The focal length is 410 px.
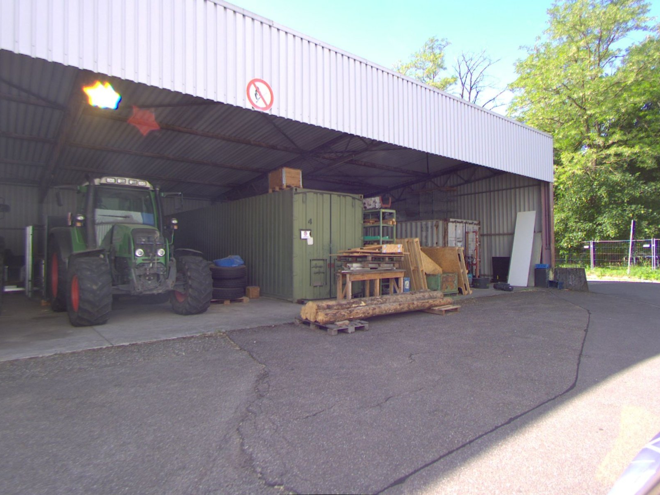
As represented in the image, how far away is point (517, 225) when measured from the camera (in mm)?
16577

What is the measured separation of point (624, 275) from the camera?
2179cm

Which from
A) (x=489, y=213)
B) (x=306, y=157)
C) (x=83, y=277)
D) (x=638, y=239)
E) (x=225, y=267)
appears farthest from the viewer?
(x=638, y=239)

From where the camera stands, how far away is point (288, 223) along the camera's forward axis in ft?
34.5

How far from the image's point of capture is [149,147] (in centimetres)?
1415

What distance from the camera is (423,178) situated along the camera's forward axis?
20.4m

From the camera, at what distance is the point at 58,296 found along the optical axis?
8.78 m

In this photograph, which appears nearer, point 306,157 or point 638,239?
point 306,157

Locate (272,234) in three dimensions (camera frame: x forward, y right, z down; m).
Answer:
(11.11, -1.58, -0.33)

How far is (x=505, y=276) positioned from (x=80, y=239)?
49.9 feet

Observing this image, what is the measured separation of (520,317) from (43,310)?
408 inches

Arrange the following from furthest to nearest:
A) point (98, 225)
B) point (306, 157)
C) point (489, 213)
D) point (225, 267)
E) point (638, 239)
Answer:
1. point (638, 239)
2. point (489, 213)
3. point (306, 157)
4. point (225, 267)
5. point (98, 225)

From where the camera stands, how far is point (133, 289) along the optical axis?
7.81 meters

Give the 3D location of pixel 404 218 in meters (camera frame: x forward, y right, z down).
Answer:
(18.87, 3.45, -1.30)

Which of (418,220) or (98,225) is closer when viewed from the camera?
(98,225)

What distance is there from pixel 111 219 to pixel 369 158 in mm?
10828

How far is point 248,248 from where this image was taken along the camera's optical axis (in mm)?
12211

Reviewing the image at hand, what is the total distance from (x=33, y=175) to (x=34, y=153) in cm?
313

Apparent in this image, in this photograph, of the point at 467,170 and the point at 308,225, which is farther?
the point at 467,170

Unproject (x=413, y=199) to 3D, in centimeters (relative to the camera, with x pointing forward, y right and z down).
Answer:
(2092, 425, -236)

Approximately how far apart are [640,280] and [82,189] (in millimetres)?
21005

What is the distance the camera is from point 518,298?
38.1 ft

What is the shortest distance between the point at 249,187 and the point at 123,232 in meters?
12.1
